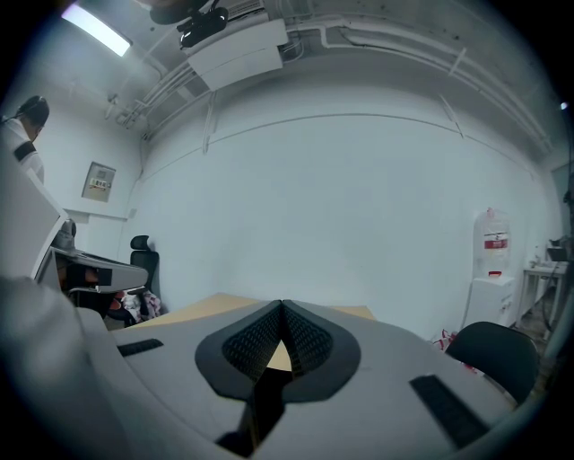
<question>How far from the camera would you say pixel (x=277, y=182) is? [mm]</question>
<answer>897</answer>
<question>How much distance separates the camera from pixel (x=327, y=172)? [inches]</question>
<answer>32.3</answer>
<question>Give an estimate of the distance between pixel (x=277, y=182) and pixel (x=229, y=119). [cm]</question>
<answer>98.2</answer>
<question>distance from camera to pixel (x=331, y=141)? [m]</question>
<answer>0.828</answer>
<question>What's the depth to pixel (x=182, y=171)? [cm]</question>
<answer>117.1</answer>
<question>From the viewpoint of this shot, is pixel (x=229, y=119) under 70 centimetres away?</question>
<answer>No.</answer>
